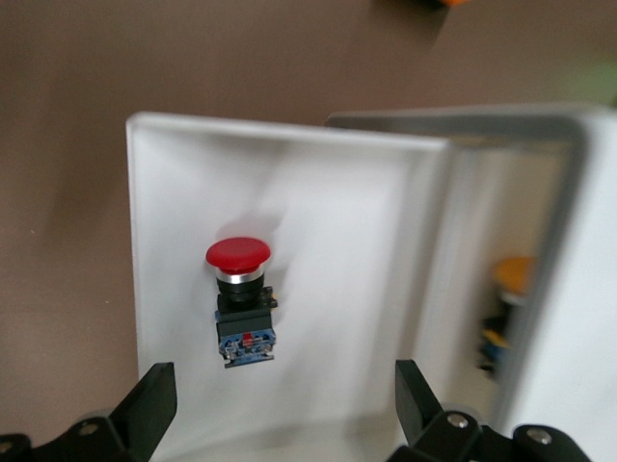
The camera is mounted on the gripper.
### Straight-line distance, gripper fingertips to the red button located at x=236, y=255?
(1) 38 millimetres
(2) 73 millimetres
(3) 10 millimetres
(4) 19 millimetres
(2) 73 millimetres

